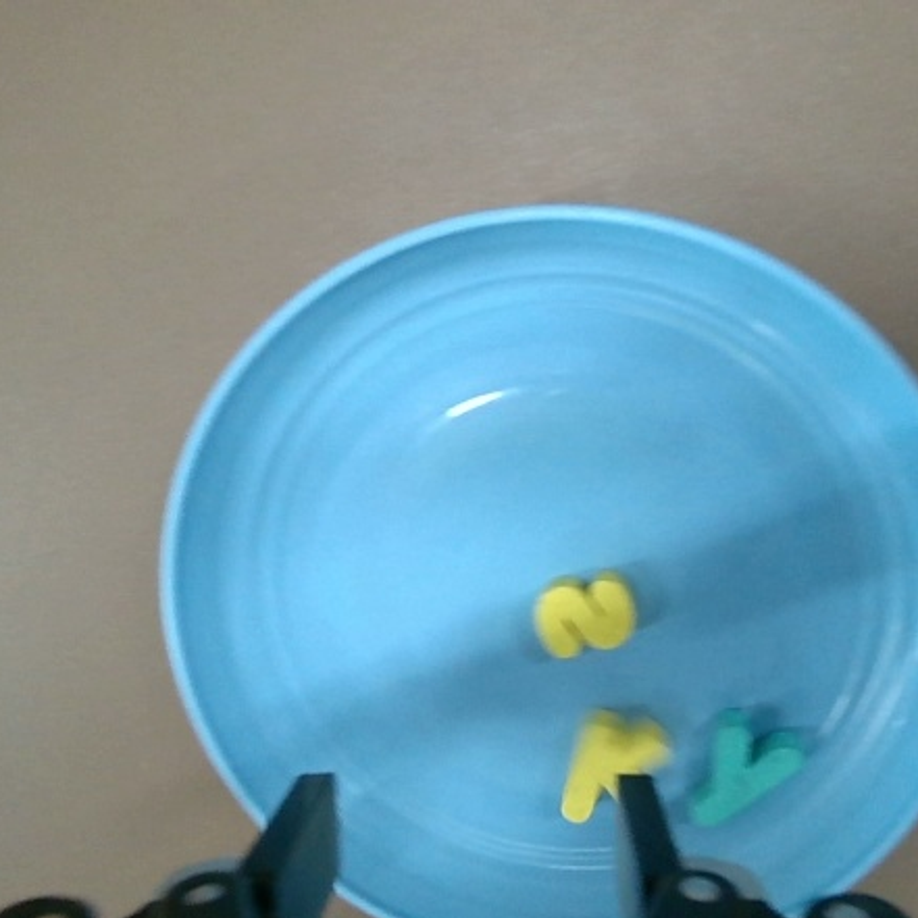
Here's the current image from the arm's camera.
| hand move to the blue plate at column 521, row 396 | 0.9 centimetres right / 8.6 centimetres up / 4.2 centimetres forward |
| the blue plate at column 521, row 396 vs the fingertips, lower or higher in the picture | higher |
